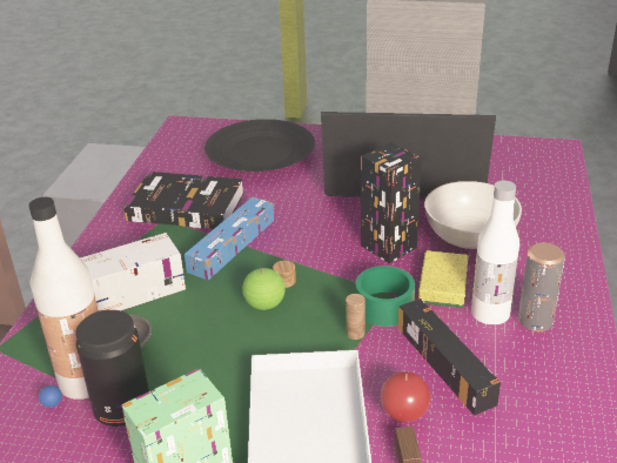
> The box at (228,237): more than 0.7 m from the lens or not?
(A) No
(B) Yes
(B) Yes
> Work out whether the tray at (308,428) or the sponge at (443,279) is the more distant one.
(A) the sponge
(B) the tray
(A) the sponge
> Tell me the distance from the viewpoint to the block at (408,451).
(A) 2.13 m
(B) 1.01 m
(B) 1.01 m
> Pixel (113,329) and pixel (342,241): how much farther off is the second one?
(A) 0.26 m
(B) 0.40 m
(B) 0.40 m
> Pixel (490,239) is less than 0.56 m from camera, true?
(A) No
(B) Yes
(A) No
